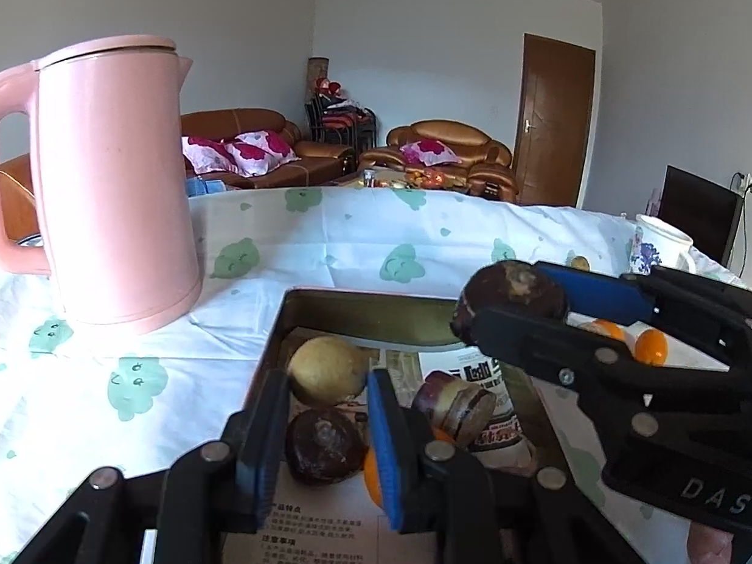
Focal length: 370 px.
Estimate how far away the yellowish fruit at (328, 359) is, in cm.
12.2
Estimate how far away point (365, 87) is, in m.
4.084
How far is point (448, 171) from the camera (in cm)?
316.8
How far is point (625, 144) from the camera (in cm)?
239.4
